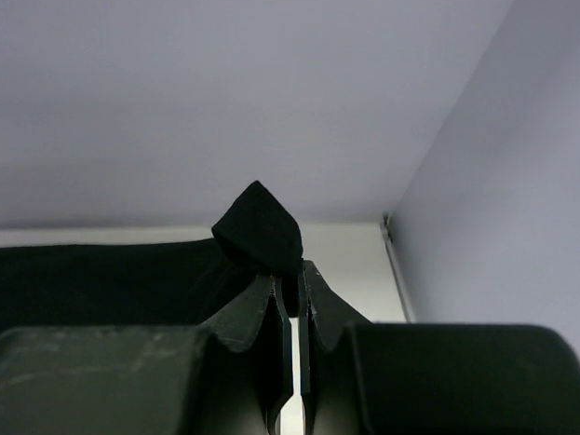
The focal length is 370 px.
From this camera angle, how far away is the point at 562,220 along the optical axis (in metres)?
0.413

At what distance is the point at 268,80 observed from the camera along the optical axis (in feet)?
1.673

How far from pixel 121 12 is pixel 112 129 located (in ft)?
0.605

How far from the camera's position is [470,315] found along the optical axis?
580 mm

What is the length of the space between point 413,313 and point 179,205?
0.511 metres

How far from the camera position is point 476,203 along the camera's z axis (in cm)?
55.1

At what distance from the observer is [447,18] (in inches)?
18.18

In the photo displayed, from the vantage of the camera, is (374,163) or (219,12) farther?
(374,163)

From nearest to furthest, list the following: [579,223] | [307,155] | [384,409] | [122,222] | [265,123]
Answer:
[384,409] < [579,223] < [265,123] < [307,155] < [122,222]

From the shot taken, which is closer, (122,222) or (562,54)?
(562,54)

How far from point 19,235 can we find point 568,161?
0.895 m

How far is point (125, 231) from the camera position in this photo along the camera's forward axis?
0.739 metres

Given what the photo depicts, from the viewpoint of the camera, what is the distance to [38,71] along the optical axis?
45.6cm

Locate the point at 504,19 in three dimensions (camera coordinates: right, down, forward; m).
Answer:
(0.279, -0.258, 0.471)

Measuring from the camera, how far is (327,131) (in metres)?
0.604

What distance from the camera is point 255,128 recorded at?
0.579 metres

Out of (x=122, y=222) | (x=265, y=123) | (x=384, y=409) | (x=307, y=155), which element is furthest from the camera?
(x=122, y=222)

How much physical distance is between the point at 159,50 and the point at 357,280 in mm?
527

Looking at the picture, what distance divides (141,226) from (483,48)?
2.216 feet

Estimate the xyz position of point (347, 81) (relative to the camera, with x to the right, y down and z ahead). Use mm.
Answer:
(83, -196, 526)

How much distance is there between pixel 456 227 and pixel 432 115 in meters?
0.188

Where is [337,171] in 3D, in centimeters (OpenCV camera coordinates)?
(8.9, -8.6, 68.8)

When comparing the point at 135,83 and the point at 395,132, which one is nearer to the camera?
the point at 135,83
